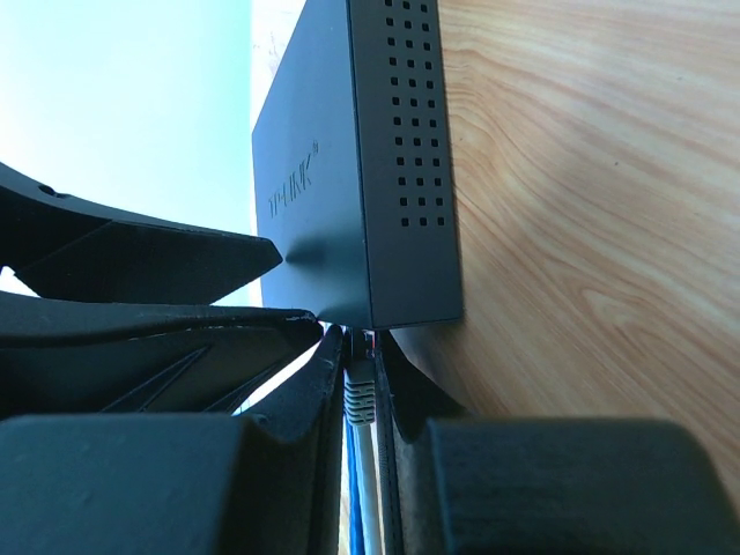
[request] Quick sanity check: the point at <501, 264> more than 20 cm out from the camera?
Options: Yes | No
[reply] No
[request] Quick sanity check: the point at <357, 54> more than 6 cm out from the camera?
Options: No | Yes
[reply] Yes
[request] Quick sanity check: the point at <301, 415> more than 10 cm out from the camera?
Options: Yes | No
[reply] No
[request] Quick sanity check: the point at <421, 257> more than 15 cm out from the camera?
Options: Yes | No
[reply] No
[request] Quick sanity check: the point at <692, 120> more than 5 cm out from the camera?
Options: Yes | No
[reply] Yes
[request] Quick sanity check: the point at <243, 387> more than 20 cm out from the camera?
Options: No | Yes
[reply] No
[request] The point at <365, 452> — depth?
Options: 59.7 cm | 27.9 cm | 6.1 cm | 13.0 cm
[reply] 13.0 cm
